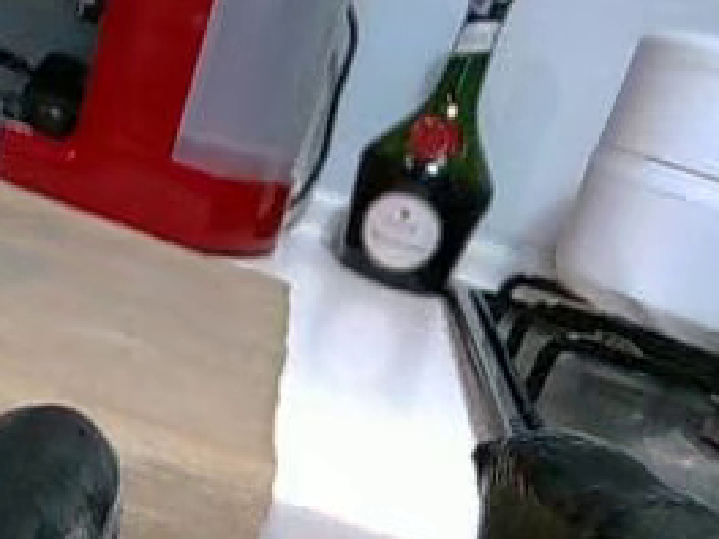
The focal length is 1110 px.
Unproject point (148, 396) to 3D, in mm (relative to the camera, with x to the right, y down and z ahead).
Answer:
(-77, 46, 389)

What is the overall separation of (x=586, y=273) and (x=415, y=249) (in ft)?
0.44

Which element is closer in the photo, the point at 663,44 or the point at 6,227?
the point at 6,227

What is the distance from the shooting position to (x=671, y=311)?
676 millimetres

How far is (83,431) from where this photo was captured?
9.2 centimetres

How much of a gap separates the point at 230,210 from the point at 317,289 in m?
0.08

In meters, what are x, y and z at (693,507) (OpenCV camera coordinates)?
(0.024, 0.017, 0.082)

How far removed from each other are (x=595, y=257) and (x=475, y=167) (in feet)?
0.43

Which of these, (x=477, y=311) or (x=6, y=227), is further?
(x=477, y=311)

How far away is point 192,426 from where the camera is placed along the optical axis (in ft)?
1.23

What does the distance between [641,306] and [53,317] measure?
375mm

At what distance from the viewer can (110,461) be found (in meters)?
0.09

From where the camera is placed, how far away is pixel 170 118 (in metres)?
0.69

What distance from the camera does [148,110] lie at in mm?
686

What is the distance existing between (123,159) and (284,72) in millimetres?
117

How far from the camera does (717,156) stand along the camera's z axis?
0.67 metres

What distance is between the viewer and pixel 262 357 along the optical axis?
1.621 ft

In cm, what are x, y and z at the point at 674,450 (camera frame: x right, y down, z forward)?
(15.3, 9.0, 55.8)

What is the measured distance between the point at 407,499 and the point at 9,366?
0.15m

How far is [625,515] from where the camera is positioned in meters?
0.08
